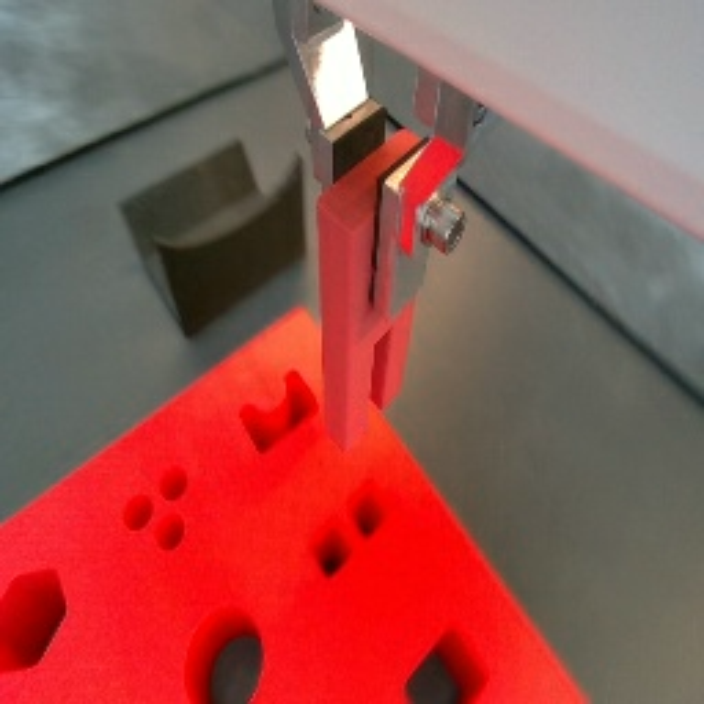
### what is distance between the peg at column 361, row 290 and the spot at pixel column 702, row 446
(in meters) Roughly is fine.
About 0.32 m, straight-line.

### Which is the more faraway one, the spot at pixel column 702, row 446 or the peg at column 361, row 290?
I'd go with the spot at pixel column 702, row 446.

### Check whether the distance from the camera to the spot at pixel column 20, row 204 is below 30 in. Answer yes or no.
Yes

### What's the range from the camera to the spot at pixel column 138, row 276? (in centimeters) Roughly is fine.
Somewhere near 37 cm.

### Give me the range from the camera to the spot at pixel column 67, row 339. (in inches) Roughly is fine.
It's 13 in away.

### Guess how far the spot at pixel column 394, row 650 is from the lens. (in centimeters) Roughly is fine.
Its depth is about 20 cm.

